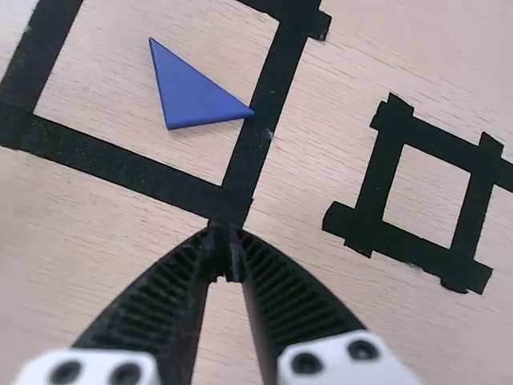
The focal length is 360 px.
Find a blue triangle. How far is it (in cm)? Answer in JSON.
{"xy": [193, 92], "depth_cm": 19.0}
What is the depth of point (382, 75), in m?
0.225
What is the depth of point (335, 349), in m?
0.078
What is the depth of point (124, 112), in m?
0.190
